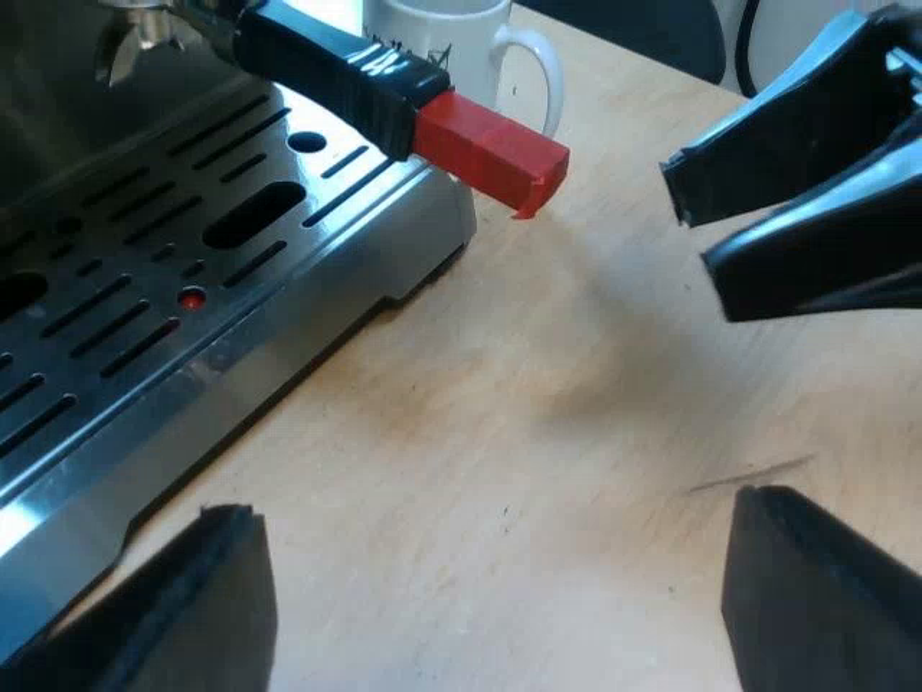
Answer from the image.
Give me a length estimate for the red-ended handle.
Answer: 4.9 centimeters
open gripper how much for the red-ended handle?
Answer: 2.4 centimeters
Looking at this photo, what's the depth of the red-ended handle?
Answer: 26.2 centimeters
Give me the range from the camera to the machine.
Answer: 35.0 centimeters
